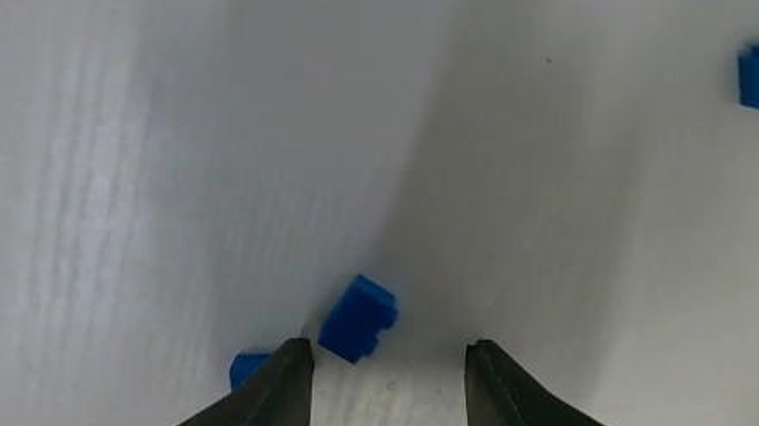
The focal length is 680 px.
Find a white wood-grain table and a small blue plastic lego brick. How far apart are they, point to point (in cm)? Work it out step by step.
White wood-grain table: pixel (42, 95), depth ≈ 12.9 cm
Small blue plastic lego brick: pixel (357, 318), depth ≈ 14.2 cm
Gap in the image plane ≈ 7.4 cm
Depth gap = 14.2 - 12.9 = 1.3 cm
Straight-line distance = sqrt(gap in the image plane^2 + depth gap^2) = sqrt(7.4^2 + 1.3^2) = 7.5 cm
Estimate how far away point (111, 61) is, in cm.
12.7
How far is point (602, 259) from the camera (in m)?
0.14
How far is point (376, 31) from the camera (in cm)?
12.6
